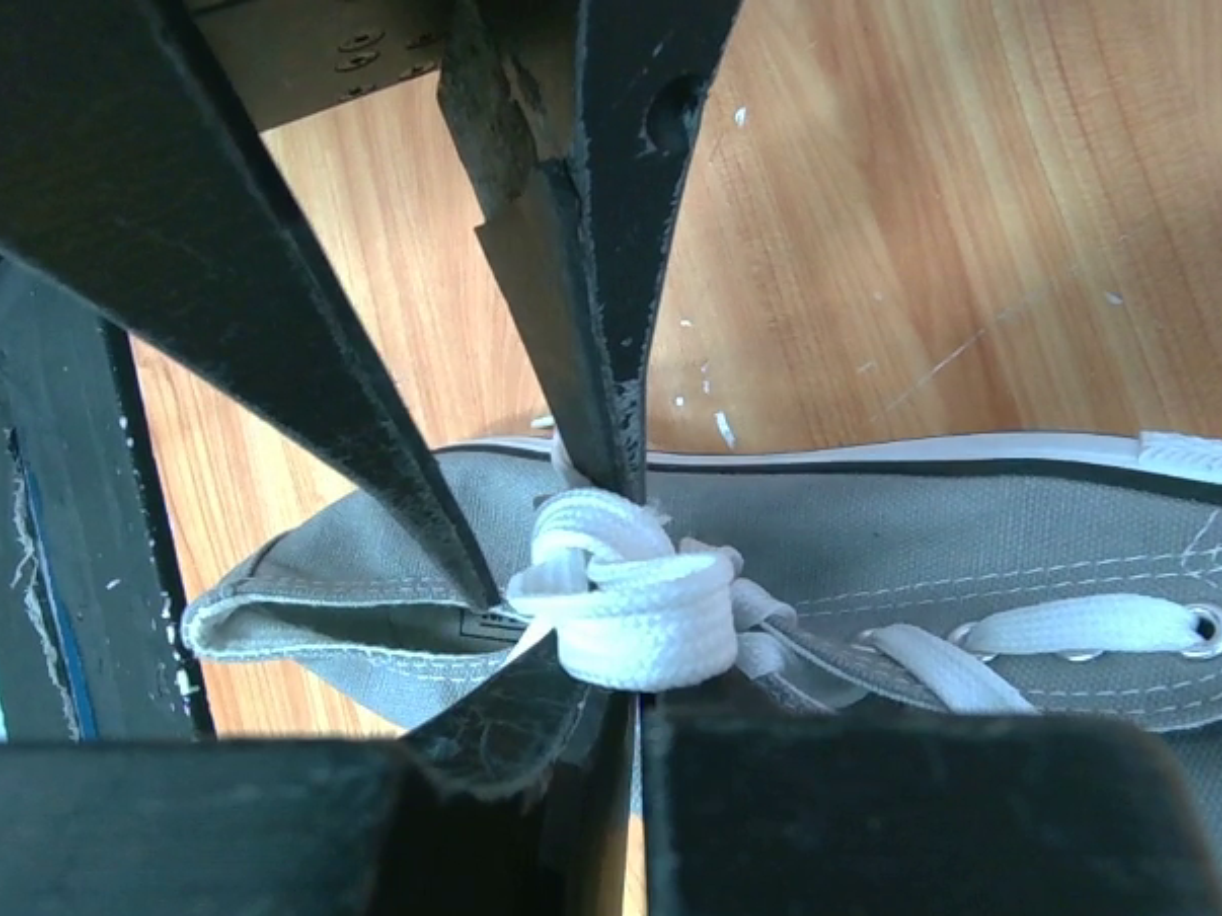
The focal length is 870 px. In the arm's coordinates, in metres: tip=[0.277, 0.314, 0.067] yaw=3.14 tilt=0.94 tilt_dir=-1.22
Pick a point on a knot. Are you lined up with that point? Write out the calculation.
Knot: at (617, 588)
Spot straight below the gripper: (641, 586)
Offset right in the picture: about 0.018 m (measured parallel to the ground, though from here the point appears left of the landing spot)
Offset up in the picture: about 0.006 m
Picture right, in the arm's axes = (cos(yaw), sin(yaw)) = (cos(3.14), sin(3.14)) = (-1.000, 0.002)
Picture up, in the arm's axes = (-sin(yaw), cos(yaw)) = (-0.002, -1.000)
Move = offset right * picture right + offset up * picture up = 0.018 * (-1.000, 0.002) + 0.006 * (-0.002, -1.000) = (-0.018, -0.006) m
New position = tip + move = (0.277, 0.314) + (-0.018, -0.006) = (0.259, 0.308) m
Distance to move = sqrt((-0.018)^2 + (-0.006)^2) = 0.019 m
Lined up (within 0.02 m)? 0.019 < 0.02, so yes
